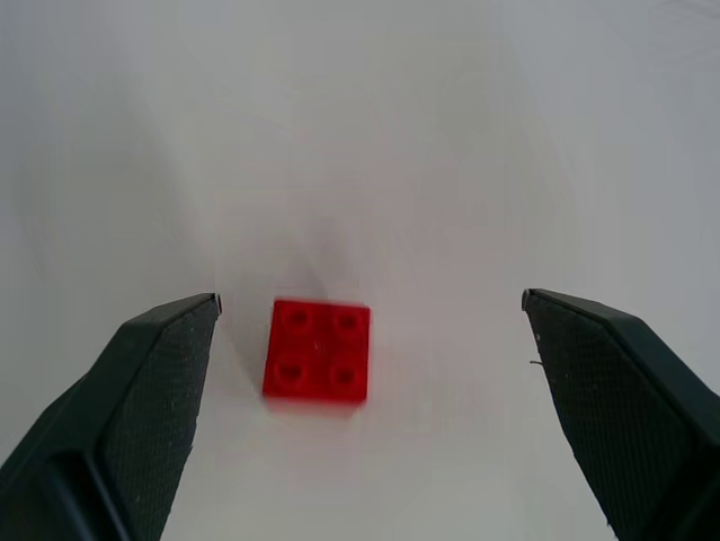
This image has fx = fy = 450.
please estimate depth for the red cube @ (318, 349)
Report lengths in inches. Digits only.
5.2
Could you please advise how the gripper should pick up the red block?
Centre the jaws, then grip opposite sides gently.
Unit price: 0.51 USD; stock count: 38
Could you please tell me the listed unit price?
0.51 USD
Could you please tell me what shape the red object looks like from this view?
It looks roughly square from above, with four round studs on top.
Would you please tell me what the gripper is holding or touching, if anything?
The gripper does not appear to be holding anything, as its jaws are open.
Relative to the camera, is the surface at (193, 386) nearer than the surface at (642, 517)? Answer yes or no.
no
